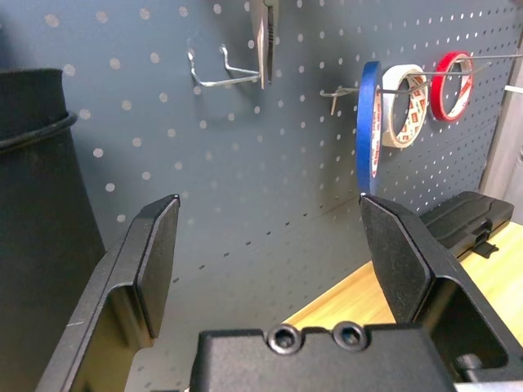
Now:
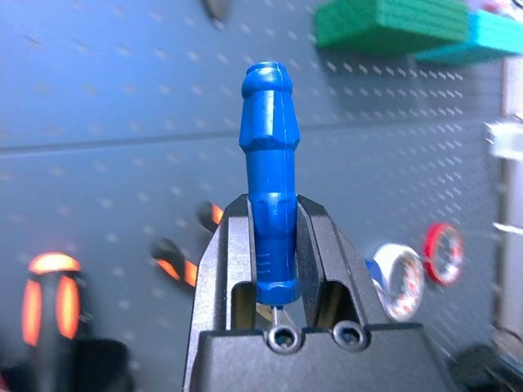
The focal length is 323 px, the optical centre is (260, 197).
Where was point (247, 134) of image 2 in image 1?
out of view
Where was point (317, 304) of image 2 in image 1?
on the gripper
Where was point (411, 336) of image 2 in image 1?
on the gripper
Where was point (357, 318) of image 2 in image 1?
on the gripper
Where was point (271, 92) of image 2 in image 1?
out of view
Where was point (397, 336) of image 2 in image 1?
on the gripper
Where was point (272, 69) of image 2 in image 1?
out of view
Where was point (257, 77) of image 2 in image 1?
out of view
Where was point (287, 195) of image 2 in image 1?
out of view
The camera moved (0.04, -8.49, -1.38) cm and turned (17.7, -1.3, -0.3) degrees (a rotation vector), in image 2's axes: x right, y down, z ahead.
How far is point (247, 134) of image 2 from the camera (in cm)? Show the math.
Match in image 1: out of view, so can't triangulate
Depth ≈ 12.0 cm
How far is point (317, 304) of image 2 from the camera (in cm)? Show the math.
Match in image 1: it moves with the camera, so can't triangulate
Depth ≈ 8.7 cm
